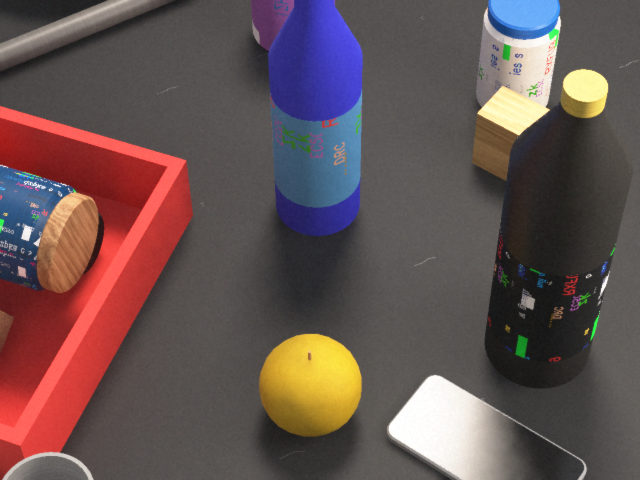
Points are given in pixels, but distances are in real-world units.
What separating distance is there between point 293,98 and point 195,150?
0.723 feet

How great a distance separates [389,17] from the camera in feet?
4.88

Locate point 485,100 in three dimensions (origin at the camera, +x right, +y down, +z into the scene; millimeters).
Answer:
(155, -131, 1389)

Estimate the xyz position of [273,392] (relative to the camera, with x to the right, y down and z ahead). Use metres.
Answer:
(-0.036, 0.118, 1.146)

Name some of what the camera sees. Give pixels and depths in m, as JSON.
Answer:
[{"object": "bottle", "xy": [557, 237], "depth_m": 1.058}, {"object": "phone", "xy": [475, 438], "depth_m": 1.177}]

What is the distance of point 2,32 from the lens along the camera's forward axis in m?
1.48

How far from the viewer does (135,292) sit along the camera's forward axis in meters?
1.25

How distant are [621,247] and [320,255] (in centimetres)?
26.5

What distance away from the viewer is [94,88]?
1.43 metres

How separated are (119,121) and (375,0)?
0.30 m

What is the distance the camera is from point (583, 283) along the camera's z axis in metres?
1.10

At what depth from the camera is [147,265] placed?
125.4cm

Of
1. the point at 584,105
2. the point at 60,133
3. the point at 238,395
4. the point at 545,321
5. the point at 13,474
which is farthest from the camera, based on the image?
the point at 60,133

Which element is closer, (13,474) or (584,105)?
(584,105)

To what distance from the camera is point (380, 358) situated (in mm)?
1235

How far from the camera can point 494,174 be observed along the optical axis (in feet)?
4.45

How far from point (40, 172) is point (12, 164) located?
0.095ft

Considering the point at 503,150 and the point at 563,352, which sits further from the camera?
the point at 503,150
